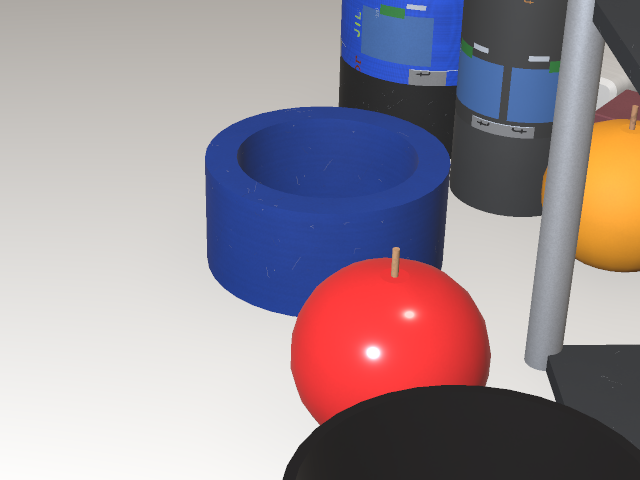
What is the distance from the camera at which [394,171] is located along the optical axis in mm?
570

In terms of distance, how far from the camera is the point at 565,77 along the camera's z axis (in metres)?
0.436

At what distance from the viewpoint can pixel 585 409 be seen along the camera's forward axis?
1.509 ft

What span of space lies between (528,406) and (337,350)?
0.333ft

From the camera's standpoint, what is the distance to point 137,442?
1.475 feet

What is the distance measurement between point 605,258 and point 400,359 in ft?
0.519

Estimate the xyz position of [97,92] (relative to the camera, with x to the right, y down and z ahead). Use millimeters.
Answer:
(-123, -81, 714)

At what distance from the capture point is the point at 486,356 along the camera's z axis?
0.432m

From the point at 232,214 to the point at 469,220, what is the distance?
13.1 centimetres

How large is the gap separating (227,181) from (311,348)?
117 mm

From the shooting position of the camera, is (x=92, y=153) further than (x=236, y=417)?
Yes

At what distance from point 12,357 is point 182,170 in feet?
0.554

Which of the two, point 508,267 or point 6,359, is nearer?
point 6,359

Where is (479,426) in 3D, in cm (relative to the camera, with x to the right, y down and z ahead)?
(4.1, 4.8, 33.2)

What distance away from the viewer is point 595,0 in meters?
0.420

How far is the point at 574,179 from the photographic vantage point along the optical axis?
452mm

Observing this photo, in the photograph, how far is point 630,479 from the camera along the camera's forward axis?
1.013 feet

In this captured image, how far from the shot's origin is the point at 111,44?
77.7cm

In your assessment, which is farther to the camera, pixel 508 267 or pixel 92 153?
pixel 92 153

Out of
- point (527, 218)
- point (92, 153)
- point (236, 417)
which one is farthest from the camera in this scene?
point (92, 153)

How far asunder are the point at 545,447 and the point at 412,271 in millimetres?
116

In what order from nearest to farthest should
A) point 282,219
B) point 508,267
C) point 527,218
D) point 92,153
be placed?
point 282,219 → point 508,267 → point 527,218 → point 92,153

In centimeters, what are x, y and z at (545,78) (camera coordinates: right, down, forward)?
(9.8, -7.1, 56.5)
